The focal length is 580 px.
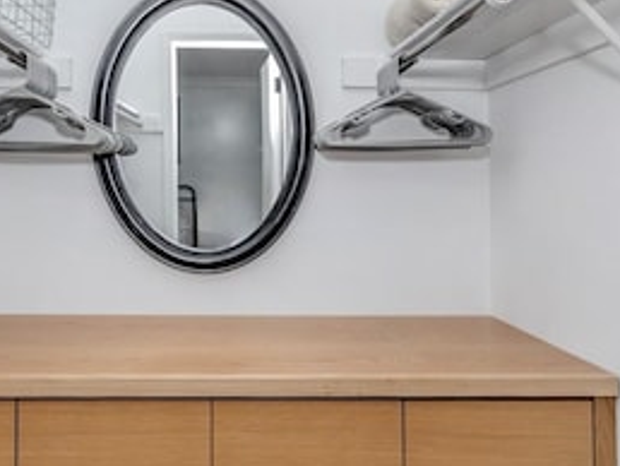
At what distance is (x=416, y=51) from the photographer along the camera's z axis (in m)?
1.52

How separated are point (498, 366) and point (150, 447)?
713mm

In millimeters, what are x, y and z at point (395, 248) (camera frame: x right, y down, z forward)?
(223, 51, 1868)

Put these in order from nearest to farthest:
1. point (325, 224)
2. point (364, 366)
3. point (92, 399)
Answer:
point (92, 399)
point (364, 366)
point (325, 224)

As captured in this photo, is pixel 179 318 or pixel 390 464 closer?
pixel 390 464

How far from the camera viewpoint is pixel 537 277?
1637 mm

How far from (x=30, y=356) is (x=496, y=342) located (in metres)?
1.09

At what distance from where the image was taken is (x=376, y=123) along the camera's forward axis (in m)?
1.84

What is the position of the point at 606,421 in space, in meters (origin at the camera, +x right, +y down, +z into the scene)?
(0.53, 0.36, 1.27)

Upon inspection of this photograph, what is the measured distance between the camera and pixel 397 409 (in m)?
1.18

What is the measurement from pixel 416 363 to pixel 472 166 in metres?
0.84

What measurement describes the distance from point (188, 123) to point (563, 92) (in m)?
0.93

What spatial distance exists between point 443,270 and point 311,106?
0.63 metres

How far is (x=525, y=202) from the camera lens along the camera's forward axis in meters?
1.71

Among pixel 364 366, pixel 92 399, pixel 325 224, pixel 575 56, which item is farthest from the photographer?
pixel 325 224

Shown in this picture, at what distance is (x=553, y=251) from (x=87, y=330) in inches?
45.3

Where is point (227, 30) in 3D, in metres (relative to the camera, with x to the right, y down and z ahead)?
(-0.27, -0.60, 1.74)

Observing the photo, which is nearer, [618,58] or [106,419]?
[106,419]

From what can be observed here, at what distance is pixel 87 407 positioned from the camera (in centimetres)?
104

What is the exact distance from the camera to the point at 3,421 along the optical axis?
988 mm

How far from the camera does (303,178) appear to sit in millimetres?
1776

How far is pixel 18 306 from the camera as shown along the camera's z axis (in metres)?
1.58

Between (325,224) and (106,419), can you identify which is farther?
(325,224)
